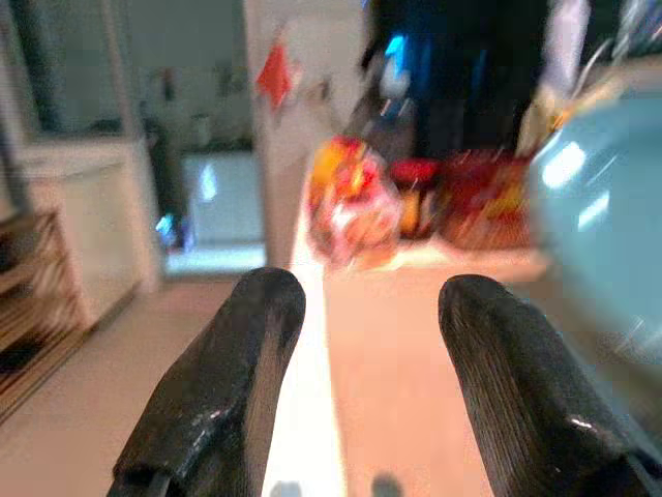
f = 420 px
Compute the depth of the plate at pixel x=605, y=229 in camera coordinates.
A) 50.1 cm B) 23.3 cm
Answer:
B) 23.3 cm
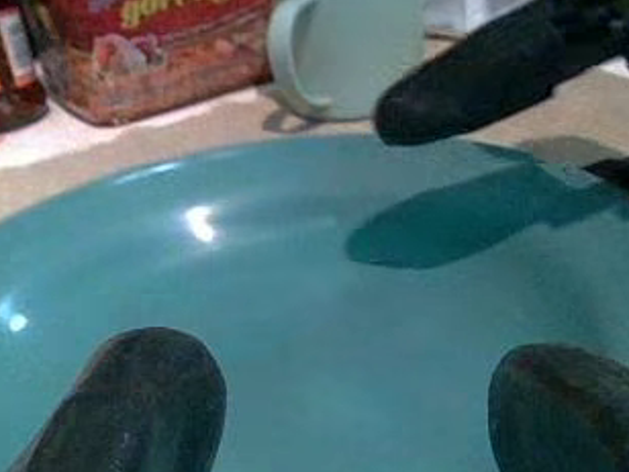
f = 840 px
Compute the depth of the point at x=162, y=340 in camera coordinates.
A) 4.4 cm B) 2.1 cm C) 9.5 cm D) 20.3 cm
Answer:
C) 9.5 cm
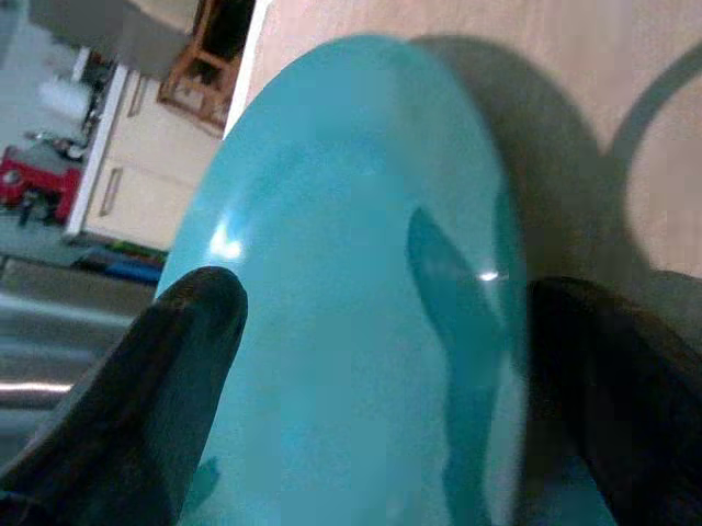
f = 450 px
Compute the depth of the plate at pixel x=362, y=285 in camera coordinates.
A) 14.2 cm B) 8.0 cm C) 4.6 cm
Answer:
A) 14.2 cm
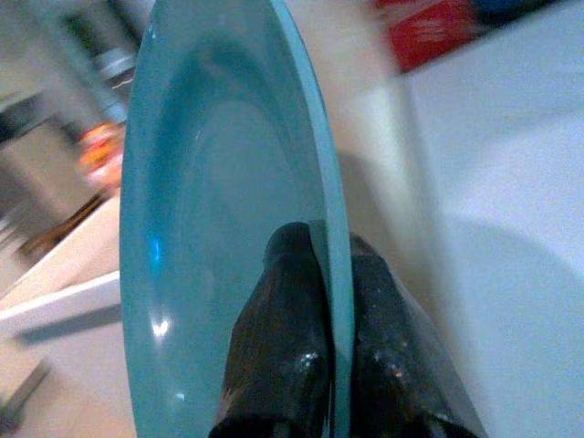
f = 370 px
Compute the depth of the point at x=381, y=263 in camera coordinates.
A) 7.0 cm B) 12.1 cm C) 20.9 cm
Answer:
A) 7.0 cm
